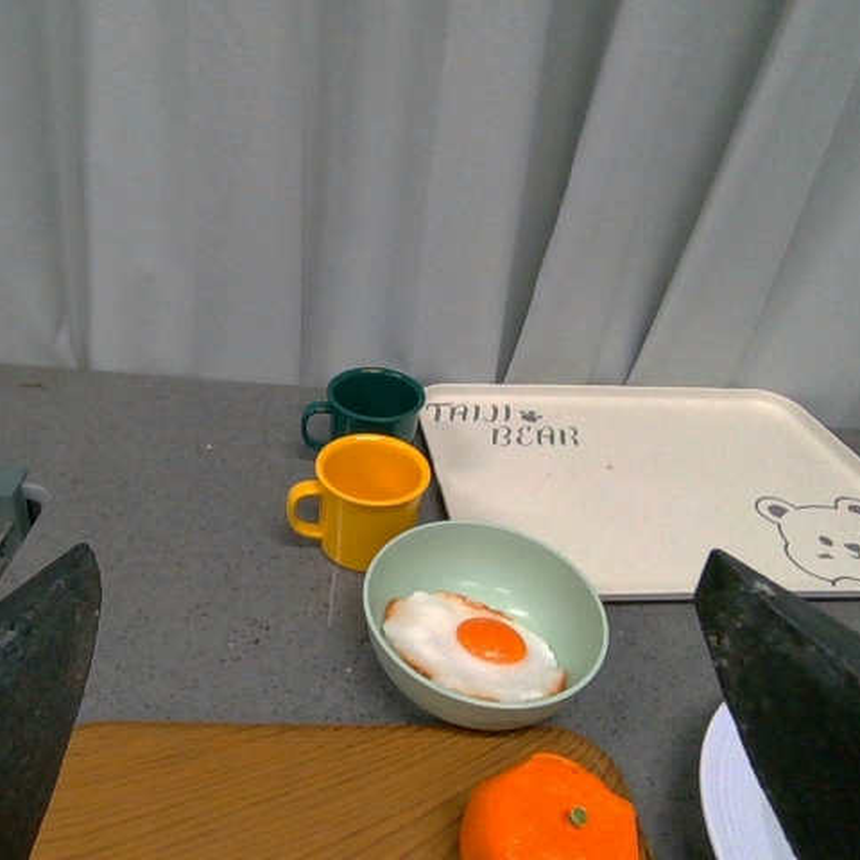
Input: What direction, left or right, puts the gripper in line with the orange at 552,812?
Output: The orange at 552,812? right.
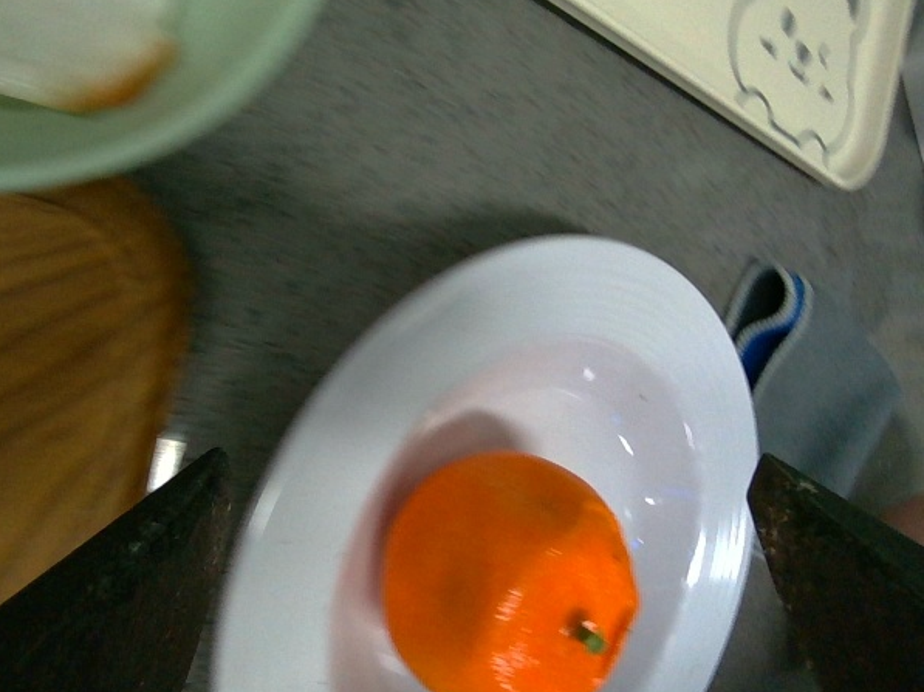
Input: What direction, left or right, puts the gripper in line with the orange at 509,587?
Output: The orange at 509,587? right.
